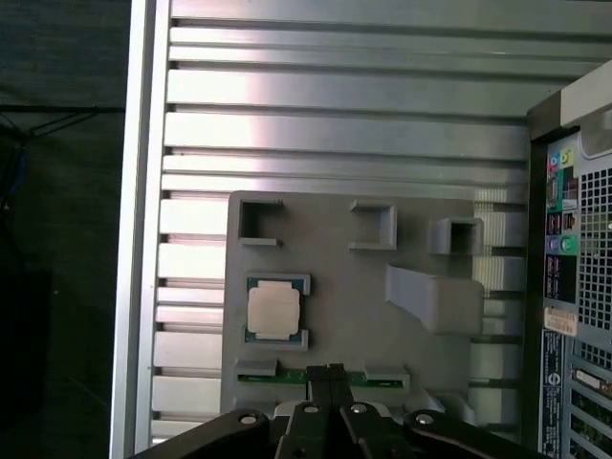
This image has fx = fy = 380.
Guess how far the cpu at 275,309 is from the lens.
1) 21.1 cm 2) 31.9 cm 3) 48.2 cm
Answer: 2
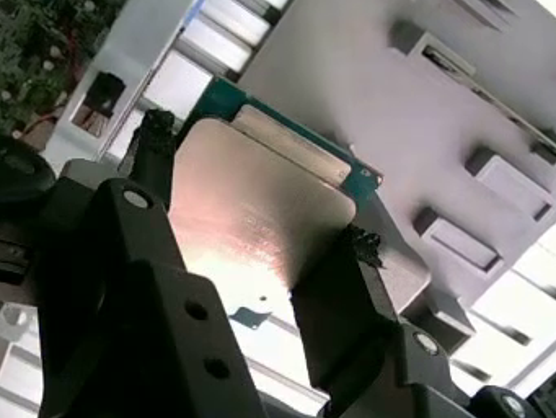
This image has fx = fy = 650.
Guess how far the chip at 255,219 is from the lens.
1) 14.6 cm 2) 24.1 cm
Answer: 1
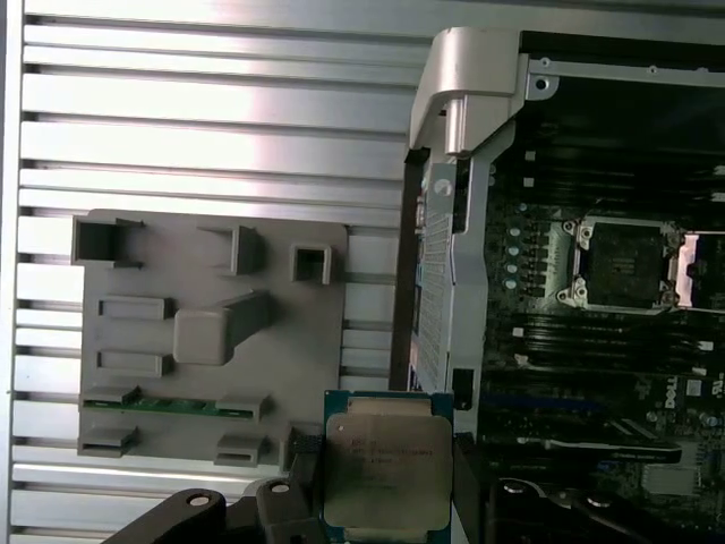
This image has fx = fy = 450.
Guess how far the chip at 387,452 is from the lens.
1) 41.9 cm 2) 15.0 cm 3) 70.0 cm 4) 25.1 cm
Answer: 2
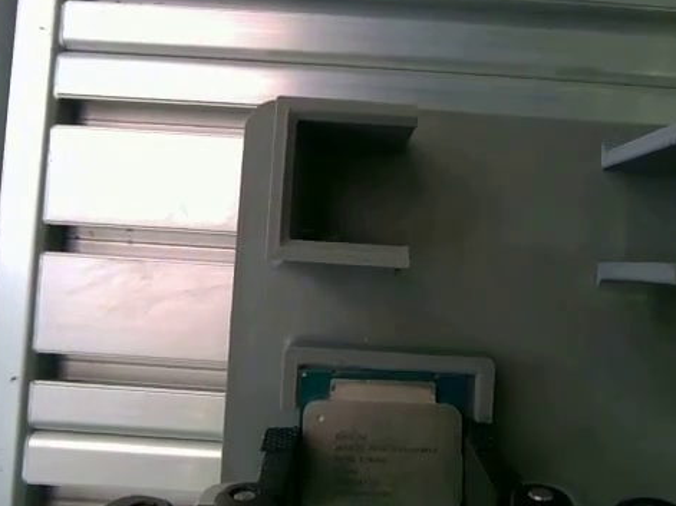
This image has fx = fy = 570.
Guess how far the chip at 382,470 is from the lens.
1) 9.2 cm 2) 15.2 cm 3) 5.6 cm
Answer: 2
